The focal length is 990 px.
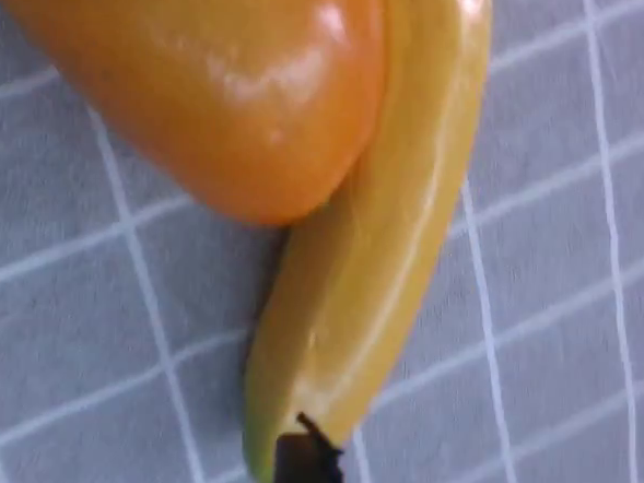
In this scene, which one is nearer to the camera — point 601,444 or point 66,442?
point 66,442

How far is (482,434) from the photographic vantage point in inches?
12.60

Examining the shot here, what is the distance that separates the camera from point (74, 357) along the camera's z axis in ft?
0.82

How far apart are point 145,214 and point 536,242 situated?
0.13 m

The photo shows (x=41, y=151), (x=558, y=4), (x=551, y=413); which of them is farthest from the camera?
(x=551, y=413)

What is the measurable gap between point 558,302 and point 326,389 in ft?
0.37

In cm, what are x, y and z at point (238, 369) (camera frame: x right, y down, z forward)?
(-2.3, 3.6, 27.4)

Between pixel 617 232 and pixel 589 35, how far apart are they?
6.5 centimetres

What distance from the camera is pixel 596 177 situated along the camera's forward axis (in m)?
0.32

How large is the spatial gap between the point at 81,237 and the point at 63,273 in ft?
0.03

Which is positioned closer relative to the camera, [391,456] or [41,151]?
[41,151]

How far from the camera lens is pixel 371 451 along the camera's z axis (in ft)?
0.97

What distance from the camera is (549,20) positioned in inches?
11.54

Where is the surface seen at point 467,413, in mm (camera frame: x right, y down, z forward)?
(45, 54, 315)

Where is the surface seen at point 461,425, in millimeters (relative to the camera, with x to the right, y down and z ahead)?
(43, 57, 315)

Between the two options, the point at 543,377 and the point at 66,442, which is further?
the point at 543,377

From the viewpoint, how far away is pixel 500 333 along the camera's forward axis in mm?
316

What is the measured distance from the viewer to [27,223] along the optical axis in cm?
23.6

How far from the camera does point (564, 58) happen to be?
30.0 cm

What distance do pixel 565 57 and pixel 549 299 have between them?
2.98 inches

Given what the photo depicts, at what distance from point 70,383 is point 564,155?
0.16 metres

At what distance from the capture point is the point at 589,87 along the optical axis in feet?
1.01

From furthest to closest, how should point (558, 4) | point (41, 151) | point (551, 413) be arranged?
point (551, 413) → point (558, 4) → point (41, 151)
